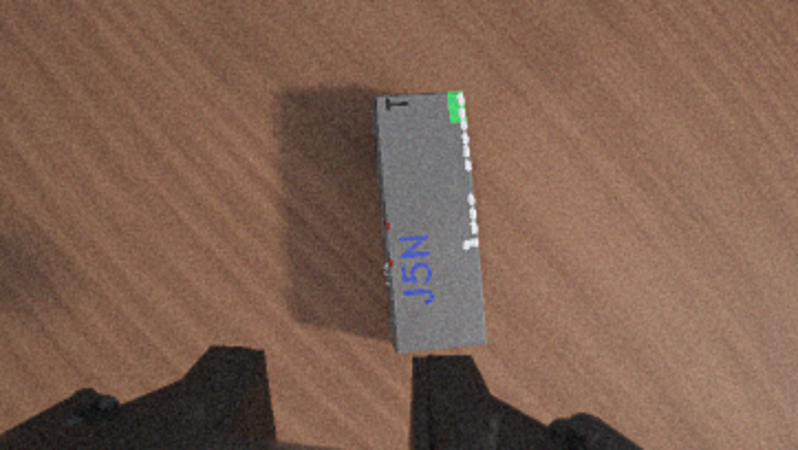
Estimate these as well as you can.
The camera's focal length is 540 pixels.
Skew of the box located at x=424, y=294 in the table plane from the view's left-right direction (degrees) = 85
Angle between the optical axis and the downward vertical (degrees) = 6
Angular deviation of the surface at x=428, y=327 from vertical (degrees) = 90
